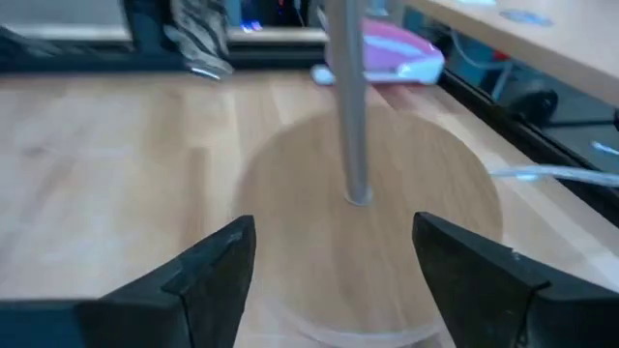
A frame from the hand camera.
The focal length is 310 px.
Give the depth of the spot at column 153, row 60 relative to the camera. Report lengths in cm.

36.4 cm

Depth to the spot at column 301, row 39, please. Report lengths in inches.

17.1 in

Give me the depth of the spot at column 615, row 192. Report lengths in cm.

24.3 cm

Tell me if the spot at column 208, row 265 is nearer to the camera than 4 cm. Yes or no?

no

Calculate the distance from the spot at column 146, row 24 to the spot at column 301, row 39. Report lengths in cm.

19.4 cm

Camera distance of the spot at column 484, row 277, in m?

0.070 m

